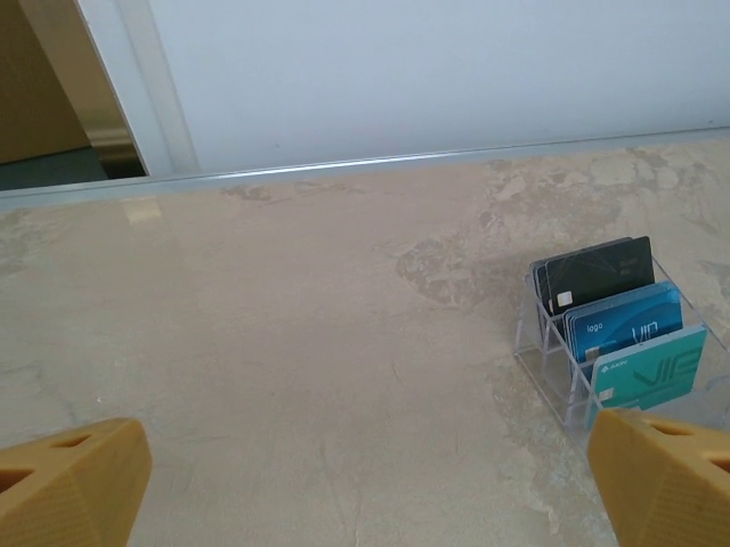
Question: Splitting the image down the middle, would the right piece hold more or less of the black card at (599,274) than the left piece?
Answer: More

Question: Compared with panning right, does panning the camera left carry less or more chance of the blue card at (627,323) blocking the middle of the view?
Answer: Less

